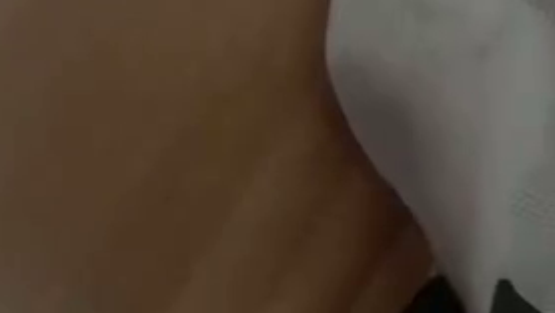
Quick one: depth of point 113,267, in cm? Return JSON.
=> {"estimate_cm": 9.9}
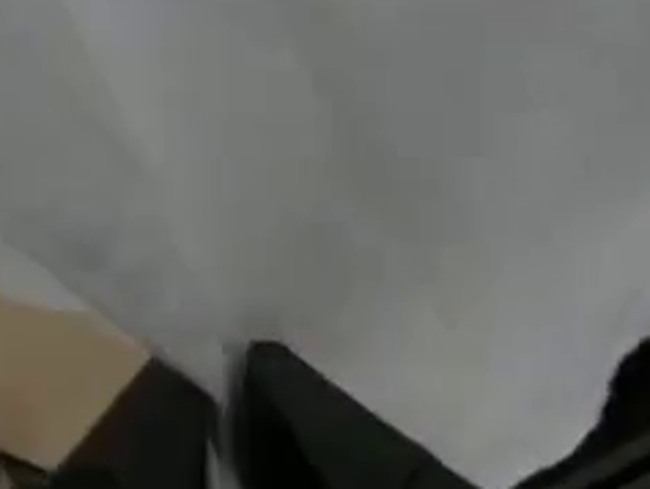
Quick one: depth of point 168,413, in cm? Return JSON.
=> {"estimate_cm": 8.0}
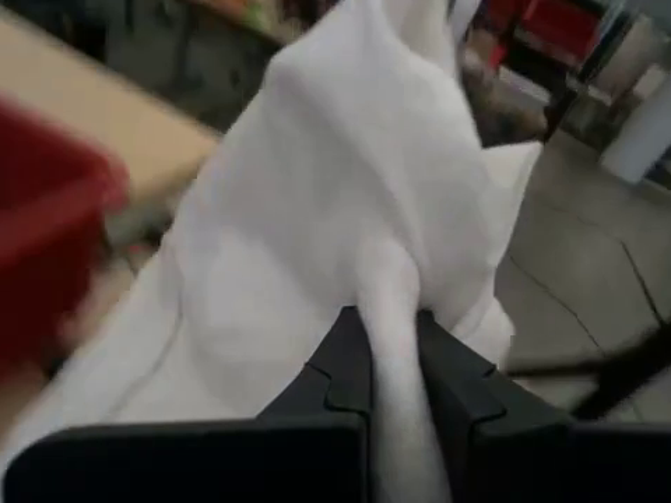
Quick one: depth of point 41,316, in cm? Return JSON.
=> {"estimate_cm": 47.1}
